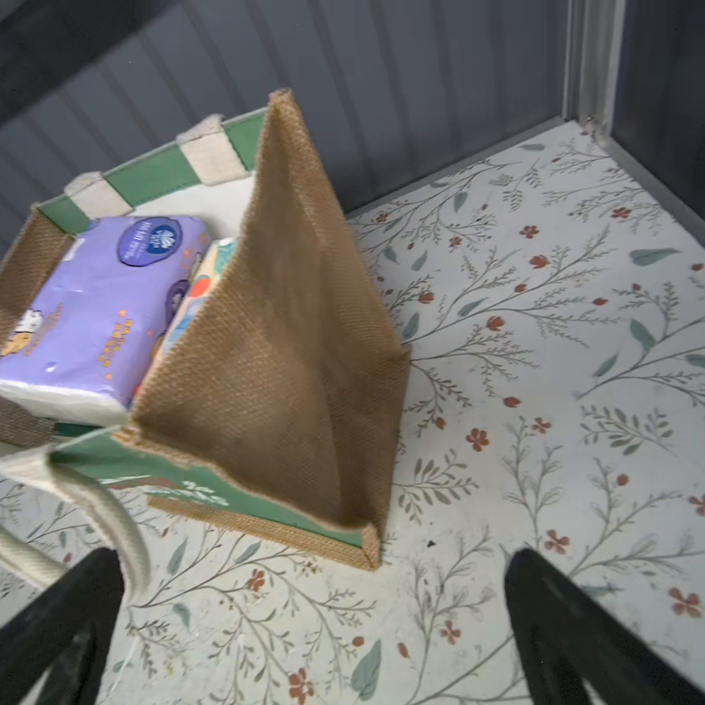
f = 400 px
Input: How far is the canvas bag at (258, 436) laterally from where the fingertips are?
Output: 2.9 centimeters to the left
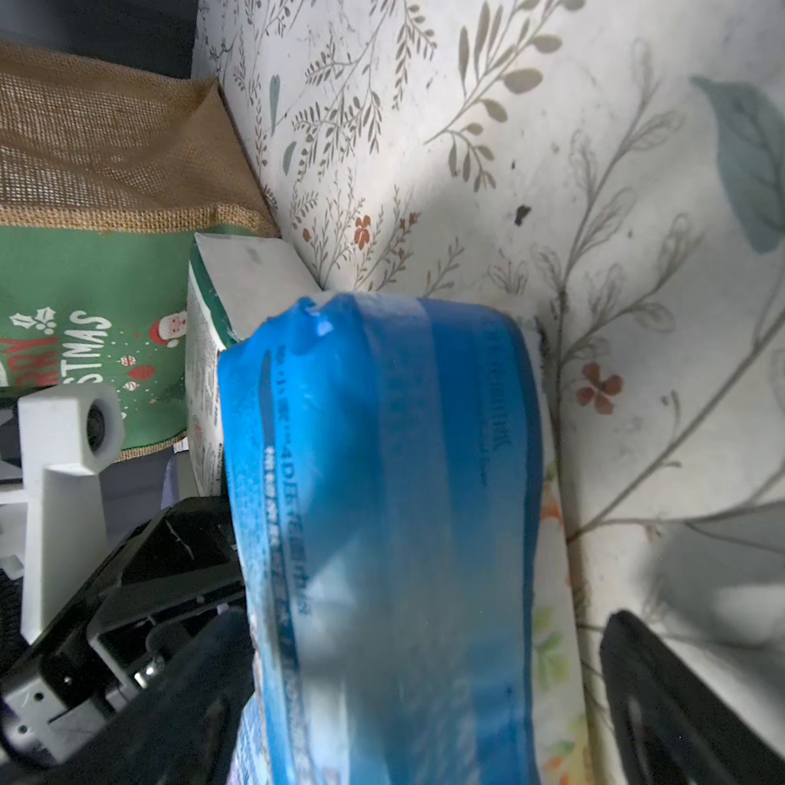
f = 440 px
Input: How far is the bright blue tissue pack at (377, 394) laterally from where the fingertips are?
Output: 1.0 centimeters to the left
